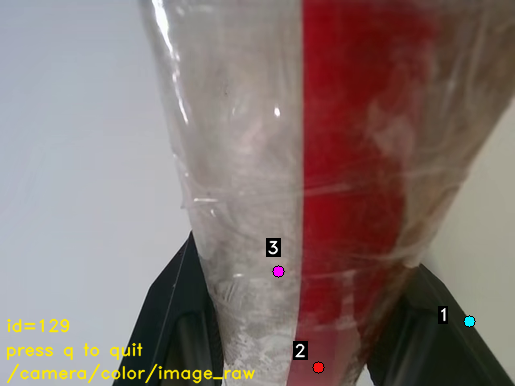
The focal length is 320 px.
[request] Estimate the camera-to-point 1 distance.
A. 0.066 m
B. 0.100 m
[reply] A
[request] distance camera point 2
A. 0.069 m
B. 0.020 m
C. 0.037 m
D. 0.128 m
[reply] A
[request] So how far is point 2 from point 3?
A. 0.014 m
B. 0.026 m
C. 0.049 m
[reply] B
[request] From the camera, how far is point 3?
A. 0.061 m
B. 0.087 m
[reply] A
